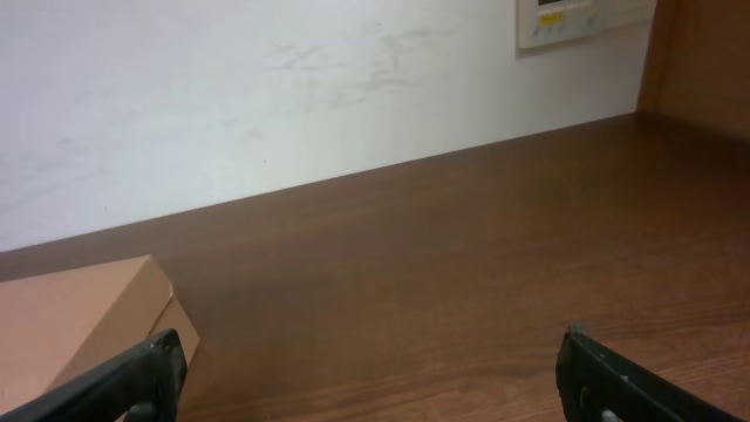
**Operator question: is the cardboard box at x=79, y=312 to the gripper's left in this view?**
Yes.

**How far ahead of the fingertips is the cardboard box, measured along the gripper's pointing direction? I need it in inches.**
Along the gripper's pointing direction, the cardboard box lies ahead of the fingertips by 4.9 inches.

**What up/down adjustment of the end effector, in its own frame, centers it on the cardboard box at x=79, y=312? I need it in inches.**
In the tool frame, the vertical correction needed to align with the cardboard box at x=79, y=312 is 3.7 inches down.

